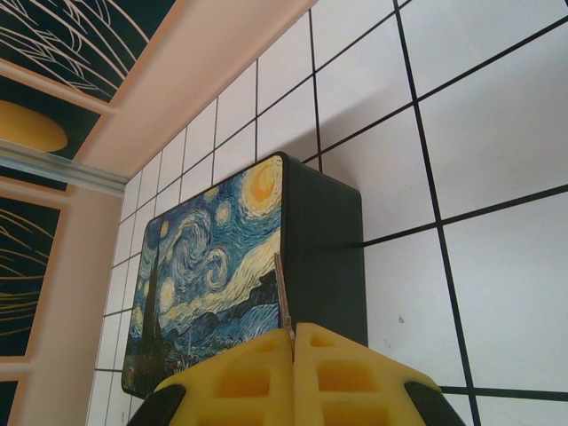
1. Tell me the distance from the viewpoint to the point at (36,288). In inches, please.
about 27.9 in
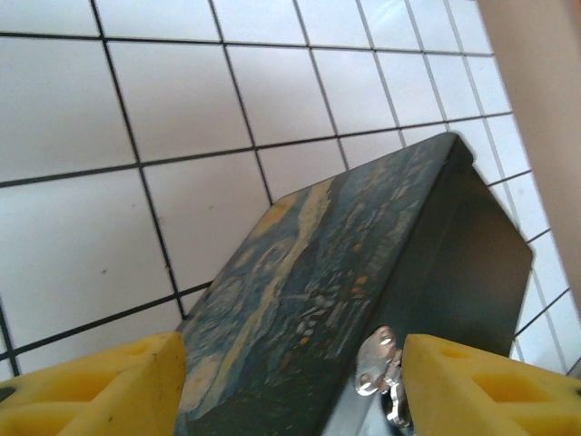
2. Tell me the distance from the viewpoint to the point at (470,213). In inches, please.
about 6.5 in
